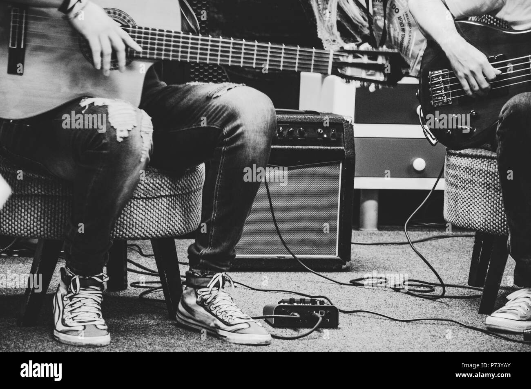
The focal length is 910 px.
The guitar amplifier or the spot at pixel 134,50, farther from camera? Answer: The guitar amplifier.
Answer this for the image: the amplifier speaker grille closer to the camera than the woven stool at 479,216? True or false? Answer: False.
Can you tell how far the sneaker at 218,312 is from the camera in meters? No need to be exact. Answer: 1.9 metres.
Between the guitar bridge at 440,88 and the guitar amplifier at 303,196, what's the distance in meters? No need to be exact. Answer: 0.6 metres.
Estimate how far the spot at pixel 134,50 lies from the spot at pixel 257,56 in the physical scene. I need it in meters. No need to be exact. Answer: 0.3 metres.
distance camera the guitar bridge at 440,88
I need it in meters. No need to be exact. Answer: 2.2 metres.
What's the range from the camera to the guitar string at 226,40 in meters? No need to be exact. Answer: 2.0 metres.
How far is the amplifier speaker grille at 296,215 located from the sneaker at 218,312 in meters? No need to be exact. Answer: 0.7 metres.
